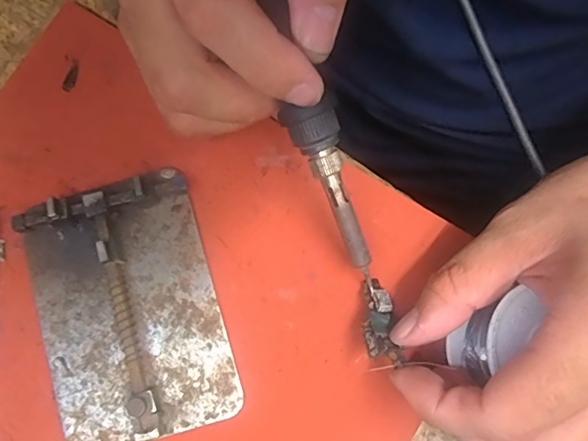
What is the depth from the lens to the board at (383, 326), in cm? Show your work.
Opposite edges: (375, 278), (393, 366)
Actual size across the line of sight ≈ 3.9 cm
Apparent size = √((393 - 375)² + (366 - 278)²) = 90 px
Focal length ≈ 470 px
Depth = focal length · actual size / apparent size = 470 · 3.9 / 90 = 20.4 cm
